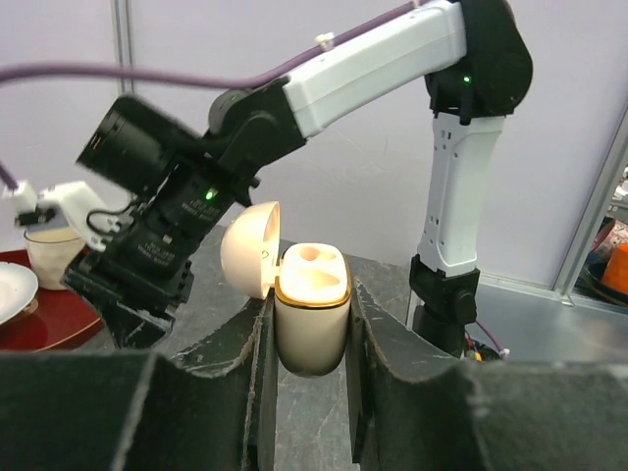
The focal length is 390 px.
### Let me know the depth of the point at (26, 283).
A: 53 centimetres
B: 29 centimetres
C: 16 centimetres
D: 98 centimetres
A

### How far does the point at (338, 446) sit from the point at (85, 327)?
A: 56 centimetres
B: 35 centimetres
B

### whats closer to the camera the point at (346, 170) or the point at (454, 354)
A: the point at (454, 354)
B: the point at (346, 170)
A

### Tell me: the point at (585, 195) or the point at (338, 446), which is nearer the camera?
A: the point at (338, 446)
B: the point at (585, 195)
A

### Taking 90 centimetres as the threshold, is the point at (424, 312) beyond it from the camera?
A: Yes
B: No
B

